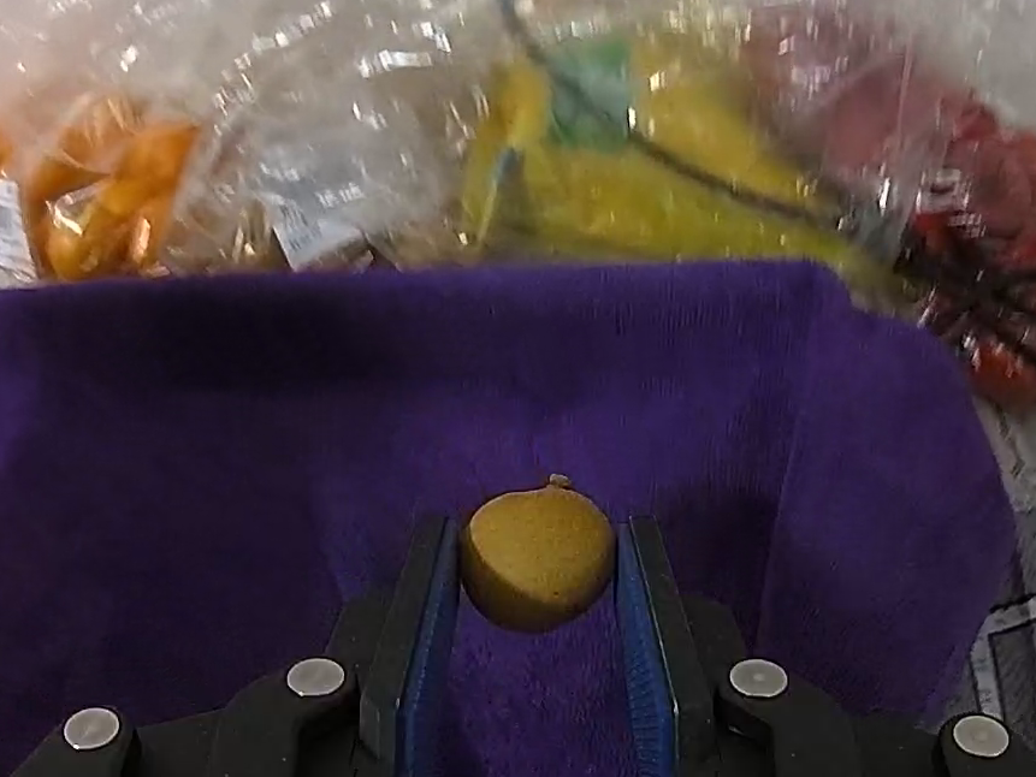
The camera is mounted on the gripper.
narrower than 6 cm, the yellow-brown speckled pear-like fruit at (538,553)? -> yes
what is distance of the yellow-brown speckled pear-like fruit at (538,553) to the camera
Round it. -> 4 in
